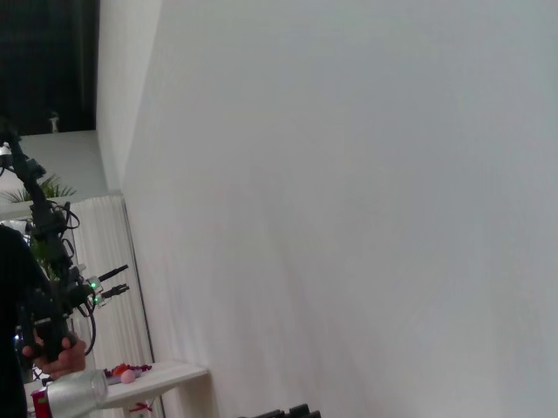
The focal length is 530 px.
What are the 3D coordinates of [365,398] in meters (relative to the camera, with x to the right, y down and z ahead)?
(0.144, 0.334, 0.945)

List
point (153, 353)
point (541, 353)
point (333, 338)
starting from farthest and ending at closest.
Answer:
point (153, 353) → point (333, 338) → point (541, 353)

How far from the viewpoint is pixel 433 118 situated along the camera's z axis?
68.0cm

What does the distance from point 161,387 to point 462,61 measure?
1.925 meters

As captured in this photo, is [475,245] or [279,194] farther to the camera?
[279,194]

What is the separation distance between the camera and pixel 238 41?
1.234 meters

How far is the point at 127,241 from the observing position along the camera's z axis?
3513 millimetres

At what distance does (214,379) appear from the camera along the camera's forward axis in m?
1.940

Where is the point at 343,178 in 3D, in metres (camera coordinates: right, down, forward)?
(0.100, -0.056, 0.902)

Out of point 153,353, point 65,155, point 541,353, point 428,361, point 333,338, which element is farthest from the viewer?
point 65,155

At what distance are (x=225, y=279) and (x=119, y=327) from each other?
203.6 cm

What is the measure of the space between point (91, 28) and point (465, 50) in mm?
3608

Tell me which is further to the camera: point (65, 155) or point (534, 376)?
point (65, 155)

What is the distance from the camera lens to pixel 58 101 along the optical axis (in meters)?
4.587

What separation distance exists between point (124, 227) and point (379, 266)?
296.7 cm

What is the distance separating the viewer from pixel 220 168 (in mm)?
1518

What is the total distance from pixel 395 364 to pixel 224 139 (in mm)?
820

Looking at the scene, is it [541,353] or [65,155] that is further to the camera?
[65,155]

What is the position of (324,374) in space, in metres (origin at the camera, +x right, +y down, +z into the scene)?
(0.081, 0.334, 1.082)

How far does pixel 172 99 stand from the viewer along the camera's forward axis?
190.5 cm

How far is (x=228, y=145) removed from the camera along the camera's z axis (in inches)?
55.66

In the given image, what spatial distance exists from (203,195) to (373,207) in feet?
3.212

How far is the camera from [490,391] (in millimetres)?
660
